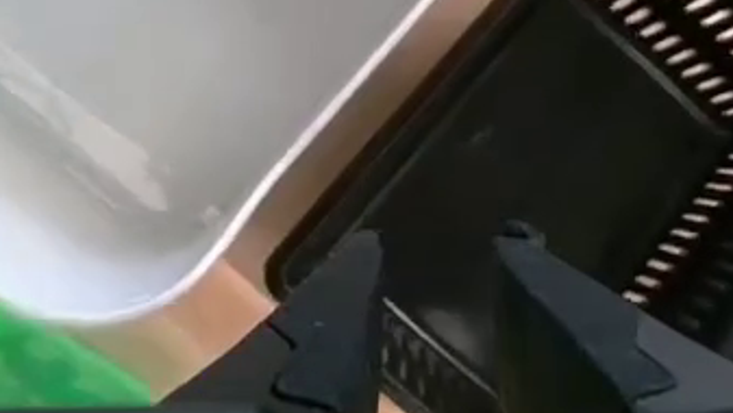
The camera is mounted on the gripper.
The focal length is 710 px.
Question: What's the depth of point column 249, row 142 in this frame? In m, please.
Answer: 0.198

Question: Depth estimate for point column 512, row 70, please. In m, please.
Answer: 0.237

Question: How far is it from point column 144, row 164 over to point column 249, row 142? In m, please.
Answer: 0.029

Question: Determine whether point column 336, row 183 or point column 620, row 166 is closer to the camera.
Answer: point column 336, row 183

